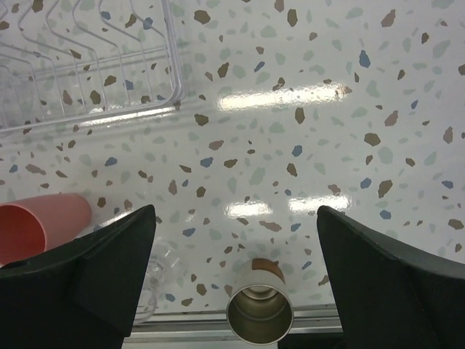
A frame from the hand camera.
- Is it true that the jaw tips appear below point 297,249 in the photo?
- no
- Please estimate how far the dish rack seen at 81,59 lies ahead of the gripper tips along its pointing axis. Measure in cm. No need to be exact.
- 28 centimeters
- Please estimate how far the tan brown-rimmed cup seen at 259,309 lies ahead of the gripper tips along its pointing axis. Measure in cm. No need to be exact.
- 3 centimeters
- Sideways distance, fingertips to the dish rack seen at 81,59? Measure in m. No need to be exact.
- left: 0.21 meters
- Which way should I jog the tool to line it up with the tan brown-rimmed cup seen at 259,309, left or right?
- right
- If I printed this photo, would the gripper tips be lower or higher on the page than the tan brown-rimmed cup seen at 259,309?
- higher
